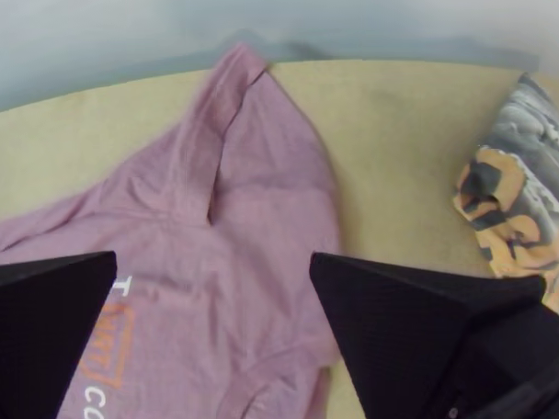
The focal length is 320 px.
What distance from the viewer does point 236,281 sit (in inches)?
8.59

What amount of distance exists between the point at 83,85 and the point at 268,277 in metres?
0.297

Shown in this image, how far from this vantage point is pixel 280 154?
23.6 centimetres

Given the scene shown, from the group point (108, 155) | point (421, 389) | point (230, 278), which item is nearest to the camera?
point (421, 389)

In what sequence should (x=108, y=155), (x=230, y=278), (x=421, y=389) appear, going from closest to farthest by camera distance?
1. (x=421, y=389)
2. (x=230, y=278)
3. (x=108, y=155)

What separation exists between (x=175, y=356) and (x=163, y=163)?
15.3 centimetres

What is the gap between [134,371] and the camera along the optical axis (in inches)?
8.00

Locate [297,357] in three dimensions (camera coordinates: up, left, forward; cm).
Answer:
(-10.2, -1.6, 20.1)

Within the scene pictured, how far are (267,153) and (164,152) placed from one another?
8.4cm

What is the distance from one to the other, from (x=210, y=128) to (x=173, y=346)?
173 millimetres

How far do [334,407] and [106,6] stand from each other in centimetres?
37.5

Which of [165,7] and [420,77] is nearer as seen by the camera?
[165,7]

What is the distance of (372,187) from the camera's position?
228 mm

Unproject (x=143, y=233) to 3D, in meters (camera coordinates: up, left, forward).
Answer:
(-0.020, 0.104, 0.228)

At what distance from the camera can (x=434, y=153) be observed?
0.231 meters

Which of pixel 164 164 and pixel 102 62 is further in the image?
pixel 102 62

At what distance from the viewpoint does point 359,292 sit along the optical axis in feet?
0.273

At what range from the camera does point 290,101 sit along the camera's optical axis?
0.245 m

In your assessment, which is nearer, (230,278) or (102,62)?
(230,278)

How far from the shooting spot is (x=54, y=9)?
0.187 metres

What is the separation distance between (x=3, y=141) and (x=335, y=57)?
1.292 feet

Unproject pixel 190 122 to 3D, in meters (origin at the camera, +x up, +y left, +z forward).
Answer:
(0.071, 0.071, 0.244)

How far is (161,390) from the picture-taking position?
0.199 meters
